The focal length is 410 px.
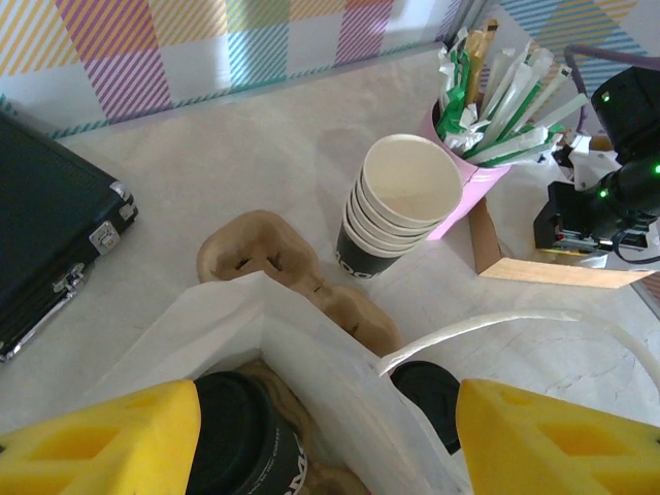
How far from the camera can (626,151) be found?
366 mm

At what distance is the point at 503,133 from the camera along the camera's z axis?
0.42 m

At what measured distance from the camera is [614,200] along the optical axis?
0.38m

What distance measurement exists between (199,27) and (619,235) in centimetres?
52.3

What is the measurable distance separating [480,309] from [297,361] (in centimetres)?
29.4

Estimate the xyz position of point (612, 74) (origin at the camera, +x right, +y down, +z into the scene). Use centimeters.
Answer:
(39.8, -24.1, 55.4)

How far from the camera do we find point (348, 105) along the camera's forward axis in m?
0.60

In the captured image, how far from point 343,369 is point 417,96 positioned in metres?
0.53

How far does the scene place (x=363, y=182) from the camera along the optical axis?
0.34 meters

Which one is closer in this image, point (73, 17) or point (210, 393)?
point (210, 393)

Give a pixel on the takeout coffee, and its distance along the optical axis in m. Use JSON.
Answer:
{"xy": [237, 422], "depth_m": 0.260}

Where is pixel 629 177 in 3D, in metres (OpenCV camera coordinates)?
(0.276, -0.064, 0.362)

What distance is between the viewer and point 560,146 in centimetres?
46.7

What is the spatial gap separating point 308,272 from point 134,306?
0.19 metres

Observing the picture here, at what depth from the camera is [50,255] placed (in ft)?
1.22

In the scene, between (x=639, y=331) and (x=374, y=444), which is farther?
(x=639, y=331)

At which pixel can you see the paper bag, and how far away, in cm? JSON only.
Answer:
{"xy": [310, 341], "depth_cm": 23.2}

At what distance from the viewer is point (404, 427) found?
201 millimetres

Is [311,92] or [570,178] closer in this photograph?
[570,178]
